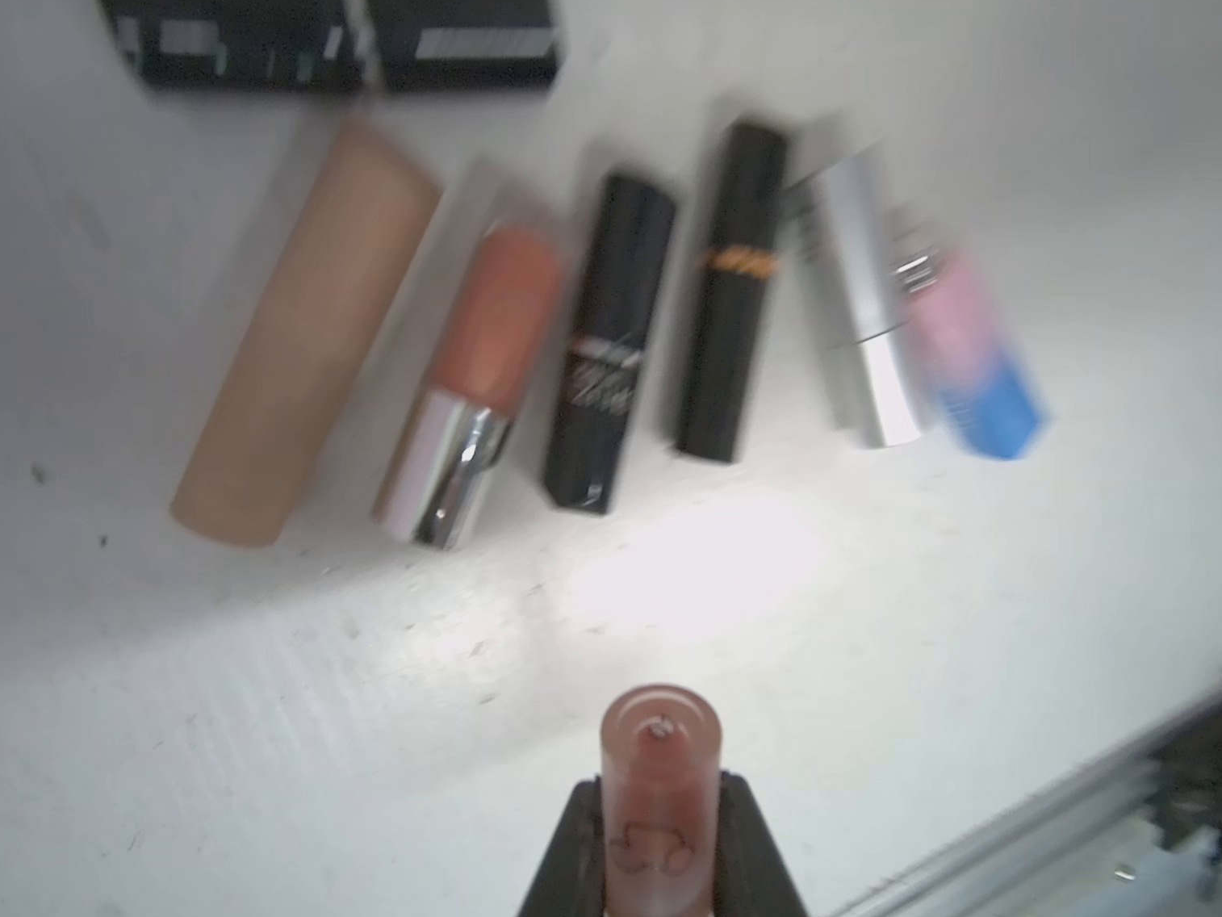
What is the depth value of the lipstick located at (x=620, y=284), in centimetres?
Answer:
13.0
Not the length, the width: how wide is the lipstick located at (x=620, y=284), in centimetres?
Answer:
1.8
